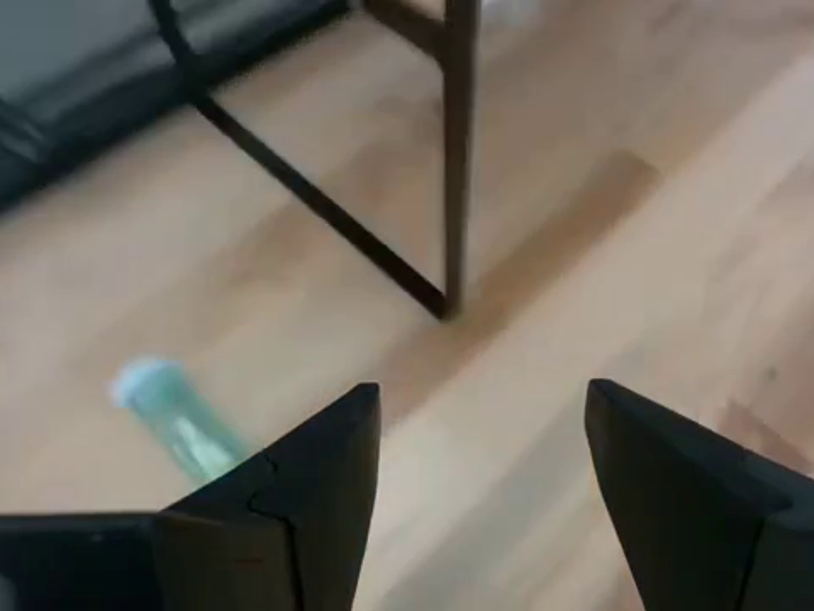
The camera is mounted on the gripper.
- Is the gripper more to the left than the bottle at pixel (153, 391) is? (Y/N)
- N
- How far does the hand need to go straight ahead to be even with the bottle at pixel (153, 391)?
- Approximately 4.2 in
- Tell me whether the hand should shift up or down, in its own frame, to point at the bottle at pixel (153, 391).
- Down
